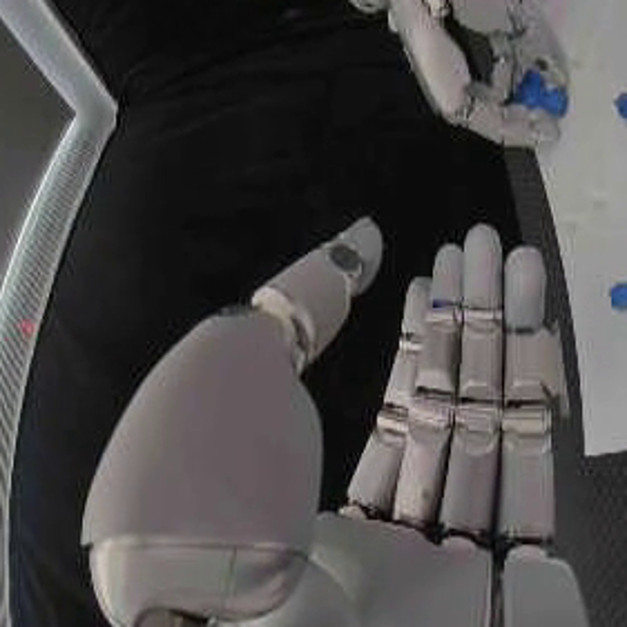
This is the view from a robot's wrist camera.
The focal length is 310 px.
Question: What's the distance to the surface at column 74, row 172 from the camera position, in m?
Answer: 1.267

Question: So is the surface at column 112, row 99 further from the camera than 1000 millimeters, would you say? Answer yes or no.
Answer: Yes

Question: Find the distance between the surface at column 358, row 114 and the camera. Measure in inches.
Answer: 34.7

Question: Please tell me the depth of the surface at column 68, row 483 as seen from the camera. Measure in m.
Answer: 0.808

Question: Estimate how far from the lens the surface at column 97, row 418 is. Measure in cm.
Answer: 85.1

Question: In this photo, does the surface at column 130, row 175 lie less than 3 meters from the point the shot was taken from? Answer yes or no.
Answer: Yes

